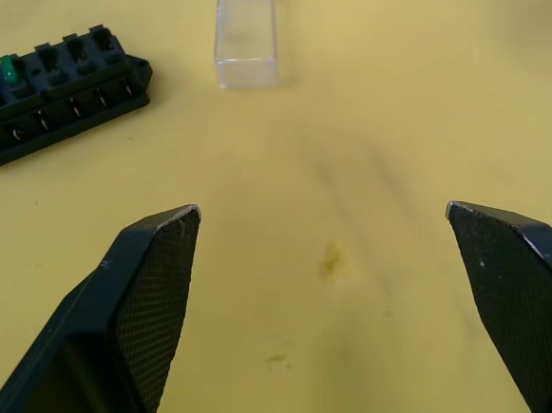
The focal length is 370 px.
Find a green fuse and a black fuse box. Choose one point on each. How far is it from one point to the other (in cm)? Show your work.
Green fuse: pixel (11, 78), depth ≈ 18.5 cm
Black fuse box: pixel (49, 94), depth ≈ 18.6 cm
Gap in the image plane ≈ 2.0 cm
Depth gap = 18.6 − 18.5 = 0.1 cm
Total distance = √(gap in the image plane² + depth gap²) = √(2.0² + 0.1²) = 2.0 cm
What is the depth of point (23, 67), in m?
0.193
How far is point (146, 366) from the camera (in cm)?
6.5
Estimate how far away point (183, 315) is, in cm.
8.8
